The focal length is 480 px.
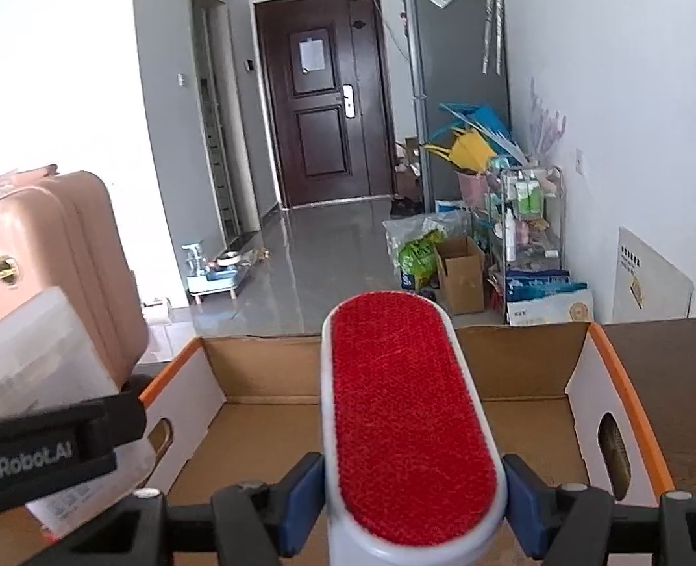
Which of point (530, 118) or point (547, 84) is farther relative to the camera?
point (530, 118)

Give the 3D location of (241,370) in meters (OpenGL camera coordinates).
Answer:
(-0.093, -0.072, -0.405)

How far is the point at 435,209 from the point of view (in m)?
2.93

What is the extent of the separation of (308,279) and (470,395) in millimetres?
2800

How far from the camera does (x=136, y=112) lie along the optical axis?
2.35 metres

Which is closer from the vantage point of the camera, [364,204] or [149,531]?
[149,531]

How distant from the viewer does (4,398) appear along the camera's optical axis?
131 millimetres

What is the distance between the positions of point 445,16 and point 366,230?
5.701ft

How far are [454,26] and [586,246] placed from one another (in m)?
1.65

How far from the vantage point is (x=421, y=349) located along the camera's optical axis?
6.41 inches

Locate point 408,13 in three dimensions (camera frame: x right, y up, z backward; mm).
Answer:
(289, 1566, -2473)

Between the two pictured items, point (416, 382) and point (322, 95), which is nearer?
point (416, 382)

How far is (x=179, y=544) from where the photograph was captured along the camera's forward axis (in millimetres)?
82

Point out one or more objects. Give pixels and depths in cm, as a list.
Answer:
- lint brush [410, 420]: 13.4 cm
- open cardboard box [541, 427]: 32.5 cm

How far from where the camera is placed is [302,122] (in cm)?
442.3

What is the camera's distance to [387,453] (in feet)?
0.41

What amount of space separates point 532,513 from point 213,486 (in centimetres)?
29.1

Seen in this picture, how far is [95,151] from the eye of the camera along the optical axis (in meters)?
2.43
